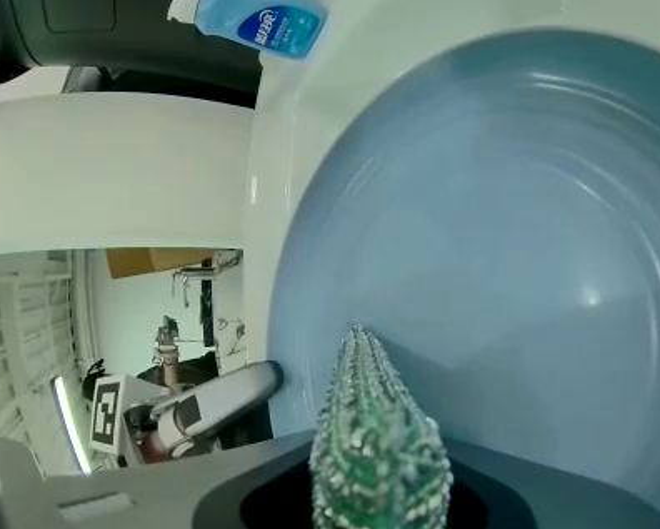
### With point (240, 354) as zero, what's the depth of point (154, 304)? Use millimetres. Just the number.
1124

### distance from camera to point (237, 284)? Use millimetres. Just the number.
710

### I need the actual distance from point (190, 429) to point (227, 154), not the on-screen one. Use millimetres. Just the number.
421

